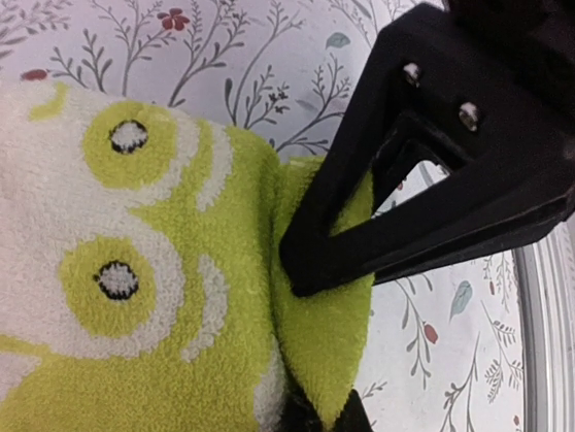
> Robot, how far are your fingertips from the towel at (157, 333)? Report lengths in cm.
5.3 cm
